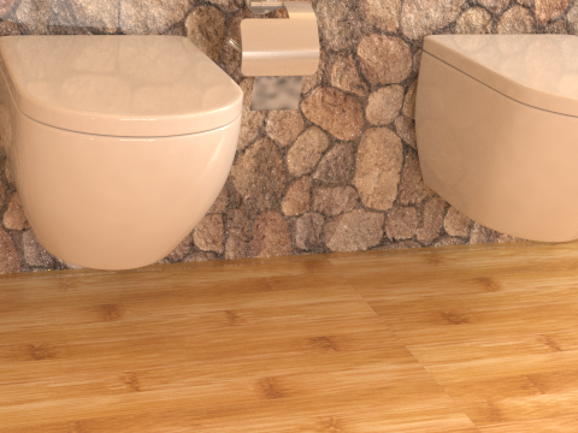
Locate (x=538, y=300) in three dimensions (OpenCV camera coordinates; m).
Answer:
(0.52, 0.18, 2.31)

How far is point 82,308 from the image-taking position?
6.79ft

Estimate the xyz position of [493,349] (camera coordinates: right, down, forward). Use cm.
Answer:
(39, 25, 209)

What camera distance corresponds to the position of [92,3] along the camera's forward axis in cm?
198

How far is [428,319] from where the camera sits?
85.7 inches

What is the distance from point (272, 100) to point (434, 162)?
0.43m

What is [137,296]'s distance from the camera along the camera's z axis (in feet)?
7.02

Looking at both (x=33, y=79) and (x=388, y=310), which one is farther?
(x=388, y=310)

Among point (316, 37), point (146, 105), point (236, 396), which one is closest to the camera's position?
point (146, 105)

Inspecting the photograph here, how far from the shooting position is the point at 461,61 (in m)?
2.11

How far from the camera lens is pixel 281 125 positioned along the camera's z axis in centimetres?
222

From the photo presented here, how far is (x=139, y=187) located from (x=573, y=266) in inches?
48.8

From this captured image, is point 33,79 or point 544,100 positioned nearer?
point 33,79

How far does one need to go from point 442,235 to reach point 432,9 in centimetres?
53

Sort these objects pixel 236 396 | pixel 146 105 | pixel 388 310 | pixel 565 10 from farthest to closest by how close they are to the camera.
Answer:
pixel 565 10, pixel 388 310, pixel 236 396, pixel 146 105

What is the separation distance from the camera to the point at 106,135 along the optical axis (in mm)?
1576

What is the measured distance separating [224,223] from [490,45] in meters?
0.66

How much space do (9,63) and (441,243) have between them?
1.13 m

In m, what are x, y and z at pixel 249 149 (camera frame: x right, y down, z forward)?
(-0.08, -0.14, 2.22)

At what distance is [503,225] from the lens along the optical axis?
2145 millimetres

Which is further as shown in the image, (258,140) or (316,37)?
(258,140)

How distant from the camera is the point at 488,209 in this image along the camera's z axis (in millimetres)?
2137

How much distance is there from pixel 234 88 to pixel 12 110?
1.20ft
